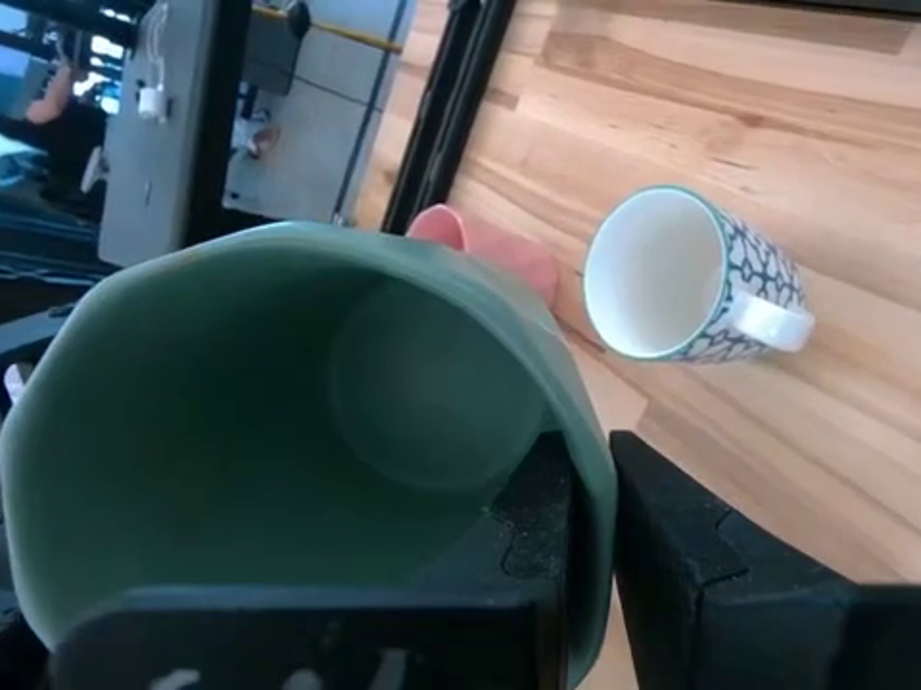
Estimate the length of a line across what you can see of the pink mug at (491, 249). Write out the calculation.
Real size ≈ 11.4 cm
Edges: (421, 214), (556, 282)
Size in the image = √((556 − 421)² + (282 − 214)²) = 151 px
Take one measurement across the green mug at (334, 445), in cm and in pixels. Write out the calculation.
Real size ≈ 8.9 cm
Edges: (6, 422), (610, 466)
Size in the image = √((610 − 6)² + (466 − 422)²) = 606 px
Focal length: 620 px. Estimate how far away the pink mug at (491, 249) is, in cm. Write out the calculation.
Distance = focal length × real size / size in the image = 620 × 11.4 / 151 = 46.8 cm
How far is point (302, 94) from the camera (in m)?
3.072
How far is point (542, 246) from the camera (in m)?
0.499
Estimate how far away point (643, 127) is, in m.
0.440
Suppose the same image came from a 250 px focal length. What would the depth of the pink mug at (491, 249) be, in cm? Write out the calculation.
Distance = focal length × real size / size in the image = 250 × 11.4 / 151 = 18.9 cm
